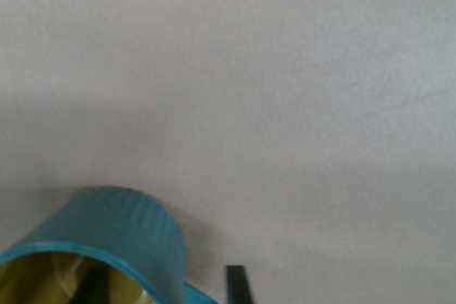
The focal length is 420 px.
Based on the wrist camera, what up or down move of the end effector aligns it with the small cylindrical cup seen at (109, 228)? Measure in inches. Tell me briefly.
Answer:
0.9 in up relative to the gripper axis.
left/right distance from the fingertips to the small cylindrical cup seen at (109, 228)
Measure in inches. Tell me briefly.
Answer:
0.9 in left, approximately.
